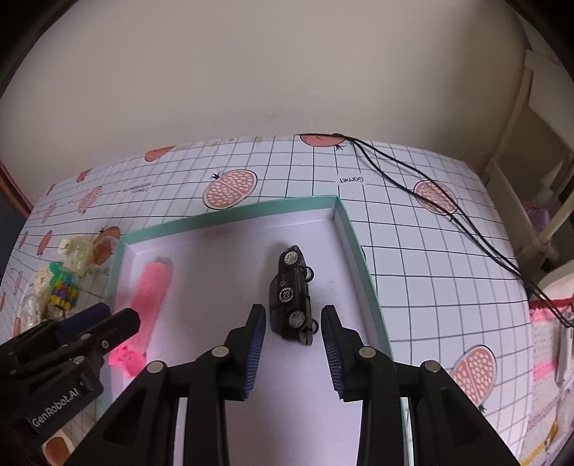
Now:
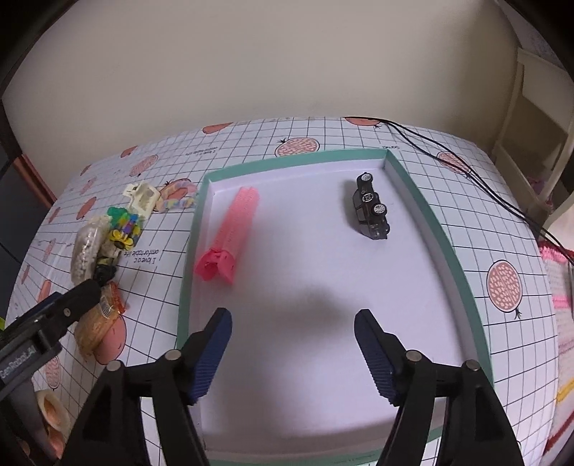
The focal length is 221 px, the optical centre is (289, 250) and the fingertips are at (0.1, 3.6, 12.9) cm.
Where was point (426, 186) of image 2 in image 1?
[390, 243]
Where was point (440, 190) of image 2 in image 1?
[410, 248]
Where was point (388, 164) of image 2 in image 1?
[337, 216]
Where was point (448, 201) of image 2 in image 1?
[418, 265]
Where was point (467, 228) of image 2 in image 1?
[438, 308]
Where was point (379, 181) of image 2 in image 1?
[322, 243]
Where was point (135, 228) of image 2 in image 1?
[70, 291]
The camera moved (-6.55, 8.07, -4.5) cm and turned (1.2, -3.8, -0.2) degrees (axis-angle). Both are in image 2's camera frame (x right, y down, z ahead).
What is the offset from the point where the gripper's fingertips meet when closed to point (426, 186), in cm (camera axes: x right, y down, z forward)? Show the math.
Match in image 1: (390, 243)
Lens distortion: too large to triangulate
Depth by eye: about 23.7 cm
Right of the camera: about 17.5 cm
Down from the camera: about -8.3 cm
From the fingertips = (right, down, depth) - fingertips = (17.5, -8.3, 23.7) - (0.1, 3.6, 12.9) = (17.4, -11.9, 10.8) cm
Between the fingers? no
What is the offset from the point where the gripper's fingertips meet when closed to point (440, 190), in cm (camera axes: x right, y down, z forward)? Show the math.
Match in image 1: (410, 248)
Lens distortion: too large to triangulate
Depth by eye: about 23.2 cm
Right of the camera: about 19.7 cm
Down from the camera: about -7.9 cm
From the fingertips = (right, down, depth) - fingertips = (19.7, -7.9, 23.2) - (0.1, 3.6, 12.9) = (19.6, -11.5, 10.3) cm
Between the fingers? no
